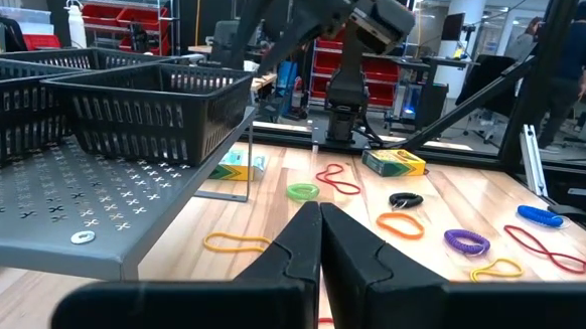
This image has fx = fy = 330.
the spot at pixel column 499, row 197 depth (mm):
574
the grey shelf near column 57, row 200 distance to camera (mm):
172
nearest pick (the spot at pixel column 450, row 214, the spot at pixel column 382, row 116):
spot at pixel column 450, row 214
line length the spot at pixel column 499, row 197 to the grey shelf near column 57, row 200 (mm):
636
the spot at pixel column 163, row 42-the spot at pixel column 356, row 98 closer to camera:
spot at pixel column 356, row 98
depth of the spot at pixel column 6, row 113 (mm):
193
